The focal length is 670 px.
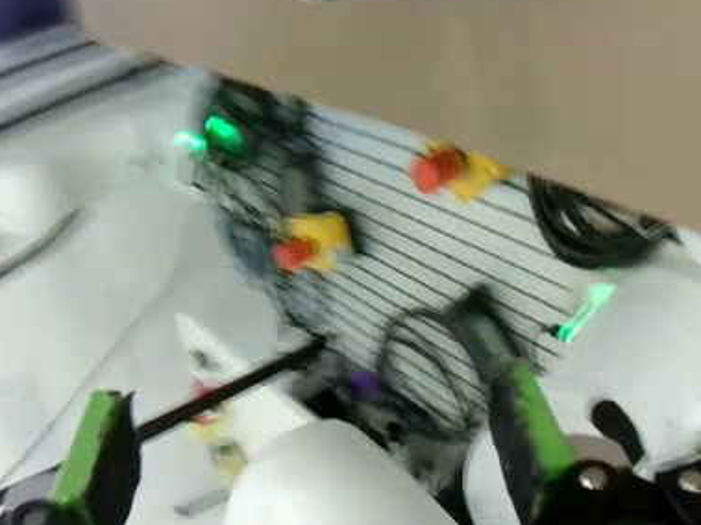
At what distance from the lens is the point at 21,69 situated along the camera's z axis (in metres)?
1.473

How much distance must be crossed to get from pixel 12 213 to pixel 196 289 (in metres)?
0.509

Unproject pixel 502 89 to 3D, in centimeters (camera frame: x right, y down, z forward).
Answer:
(10.2, -11.4, 42.6)

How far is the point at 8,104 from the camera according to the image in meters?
1.480

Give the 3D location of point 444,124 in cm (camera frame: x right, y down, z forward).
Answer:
(7.1, -10.2, 48.5)

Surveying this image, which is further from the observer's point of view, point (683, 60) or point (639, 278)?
point (639, 278)

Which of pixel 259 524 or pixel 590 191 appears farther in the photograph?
pixel 590 191

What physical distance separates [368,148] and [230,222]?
430 mm

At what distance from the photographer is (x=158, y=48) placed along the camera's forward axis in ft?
2.704

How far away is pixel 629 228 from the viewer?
531mm

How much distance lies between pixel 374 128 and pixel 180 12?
0.271m

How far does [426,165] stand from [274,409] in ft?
2.236

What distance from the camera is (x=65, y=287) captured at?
165.0 cm

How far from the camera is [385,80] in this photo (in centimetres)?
51.3

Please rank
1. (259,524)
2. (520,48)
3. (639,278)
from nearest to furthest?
(259,524), (520,48), (639,278)

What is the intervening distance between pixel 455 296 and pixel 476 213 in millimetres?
127

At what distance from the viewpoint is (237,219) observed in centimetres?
111.3

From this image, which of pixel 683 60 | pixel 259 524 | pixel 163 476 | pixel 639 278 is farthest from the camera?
pixel 163 476

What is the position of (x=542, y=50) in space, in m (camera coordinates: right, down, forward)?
(0.120, -0.129, 0.385)

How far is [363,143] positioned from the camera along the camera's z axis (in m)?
0.807

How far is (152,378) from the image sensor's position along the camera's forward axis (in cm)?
174.0

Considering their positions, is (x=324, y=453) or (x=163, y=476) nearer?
(x=324, y=453)

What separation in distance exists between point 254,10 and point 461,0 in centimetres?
26.6
